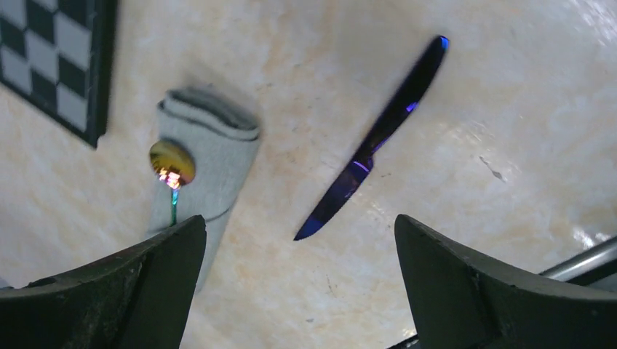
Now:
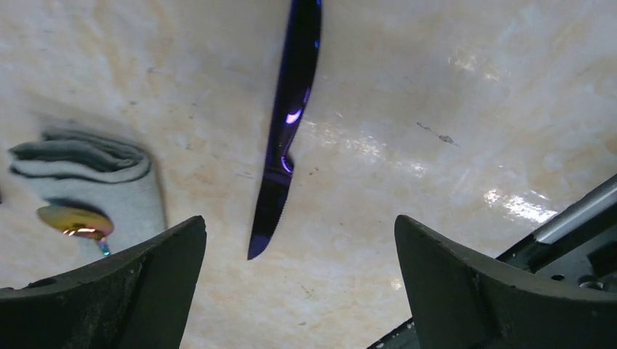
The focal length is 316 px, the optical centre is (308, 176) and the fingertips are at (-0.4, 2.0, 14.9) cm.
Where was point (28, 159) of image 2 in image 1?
[180, 100]
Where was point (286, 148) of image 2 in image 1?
[374, 150]
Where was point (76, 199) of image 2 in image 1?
[185, 145]
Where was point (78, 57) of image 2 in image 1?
[247, 42]
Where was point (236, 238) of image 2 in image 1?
[292, 217]
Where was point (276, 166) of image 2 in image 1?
[360, 163]
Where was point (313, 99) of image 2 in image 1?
[410, 119]
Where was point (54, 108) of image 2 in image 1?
[203, 72]
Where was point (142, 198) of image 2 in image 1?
[242, 158]
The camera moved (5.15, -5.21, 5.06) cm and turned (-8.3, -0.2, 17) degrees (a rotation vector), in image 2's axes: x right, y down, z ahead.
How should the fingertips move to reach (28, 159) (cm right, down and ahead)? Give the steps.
In image 1: (180, 100)
Lens distortion: small
Corrected for the turn = (180, 100) rotated by (8.3, 0.2, -17) degrees = (152, 93)
Shift in x = 152 − 28 = 124 px
Pixels from centre = 152 − 308 = -156 px
Depth = (focal length × move right − pixels from centre × move ahead) ÷ shift = (316 × 5.15 − (-156) × 5.06) ÷ 124 = (1627.4 − (-789.36)) ÷ 124 = 2416.76 ÷ 124 = 19.5 cm
Right of the camera ≈ -17.6 cm
Down from the camera ≈ -1.1 cm
From the fingertips = (right, down, depth) − fingertips = (-17.6, -1.1, 19.5) − (-0.4, 2.0, 14.9) = (-17.2, -3.1, 4.6) cm
If I closed now, would that point be between the fingertips? no
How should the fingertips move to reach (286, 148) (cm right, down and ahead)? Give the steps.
In image 1: (374, 150)
Lens distortion: small
Corrected for the turn = (374, 150) rotated by (8.3, 0.2, -17) degrees = (359, 85)
Shift in x = 359 − 286 = 73 px
Pixels from centre = 359 − 308 = 51 px
Depth = (focal length × move right − pixels from centre × move ahead) ÷ shift = (316 × 5.15 − 51 × 5.06) ÷ 73 = (1627.4 − 258.06) ÷ 73 = 1369.34 ÷ 73 = 18.8 cm
Right of the camera = (x − centre x) × depth ÷ focal length = (286 − 308) × 18.8 ÷ 316 = -1.3 cm
Down from the camera = (y − centre y) × depth ÷ focal length = (148 − 176) × 18.8 ÷ 316 = -1.7 cm
From the fingertips = (right, down, depth) − fingertips = (-1.3, -1.7, 18.8) − (-0.4, 2.0, 14.9) = (-0.9, -3.7, 3.9) cm
If I closed now, would that point be between the fingertips? no
